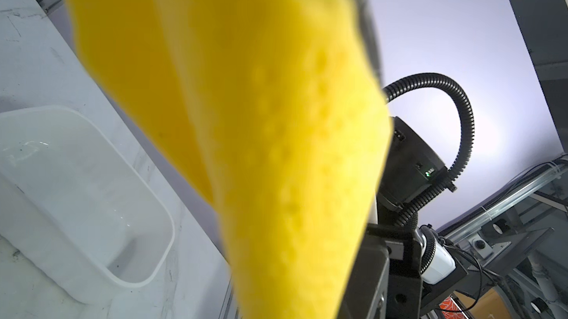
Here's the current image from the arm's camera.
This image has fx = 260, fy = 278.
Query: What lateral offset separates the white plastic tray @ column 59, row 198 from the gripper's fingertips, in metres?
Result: left 0.334m
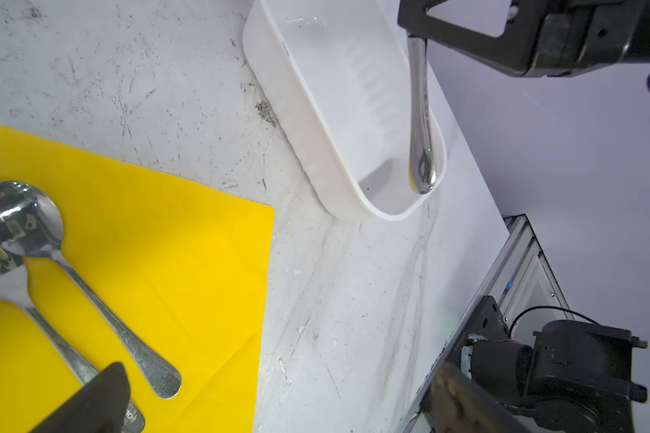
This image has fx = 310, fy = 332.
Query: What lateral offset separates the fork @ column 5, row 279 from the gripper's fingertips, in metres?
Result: left 0.163m
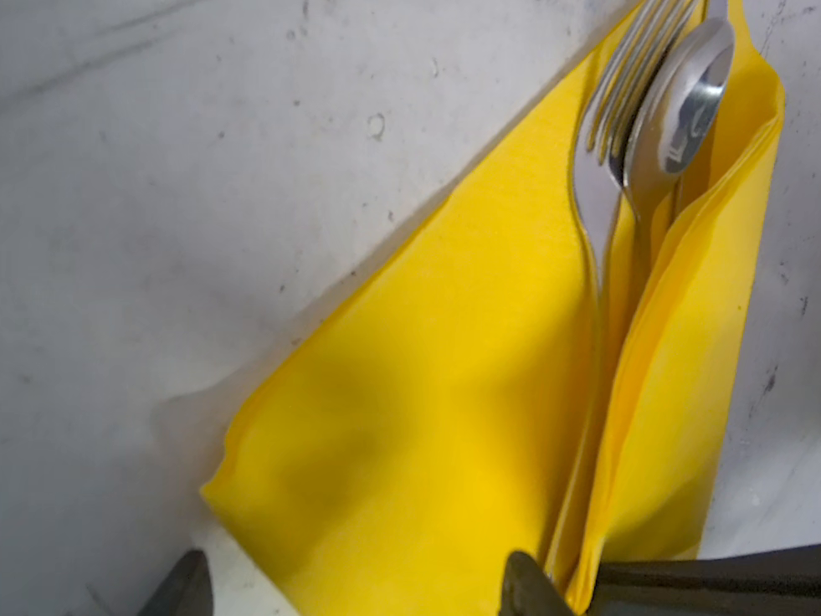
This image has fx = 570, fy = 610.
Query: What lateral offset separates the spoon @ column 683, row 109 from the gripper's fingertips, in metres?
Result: right 0.083m
